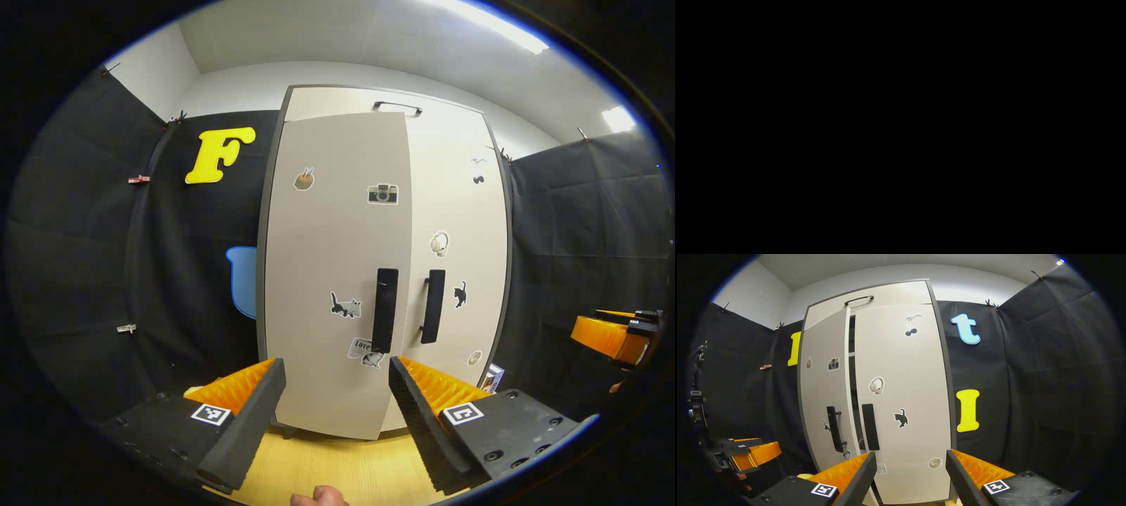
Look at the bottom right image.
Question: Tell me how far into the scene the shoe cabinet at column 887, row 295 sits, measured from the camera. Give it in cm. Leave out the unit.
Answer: 47.5

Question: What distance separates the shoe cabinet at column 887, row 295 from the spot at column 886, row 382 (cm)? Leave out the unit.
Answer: 37.6

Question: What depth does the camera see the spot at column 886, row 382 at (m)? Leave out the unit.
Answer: 0.429

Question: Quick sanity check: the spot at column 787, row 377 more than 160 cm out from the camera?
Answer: No

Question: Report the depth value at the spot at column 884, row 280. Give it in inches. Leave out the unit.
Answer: 42.5

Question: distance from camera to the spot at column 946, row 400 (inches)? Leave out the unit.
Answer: 16.2

